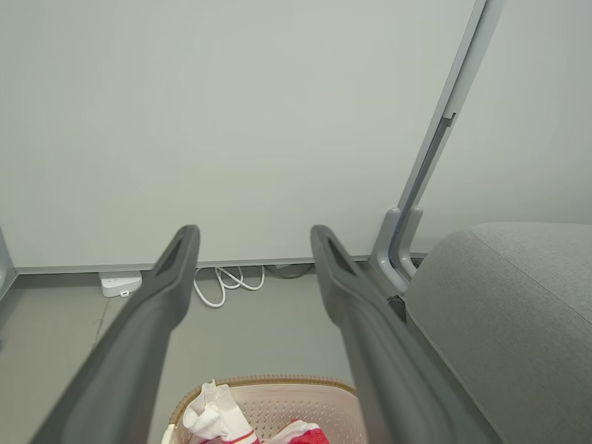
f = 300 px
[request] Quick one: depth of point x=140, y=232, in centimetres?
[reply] about 64.8 centimetres
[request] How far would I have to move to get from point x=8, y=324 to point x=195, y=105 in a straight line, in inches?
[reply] about 23.9 inches
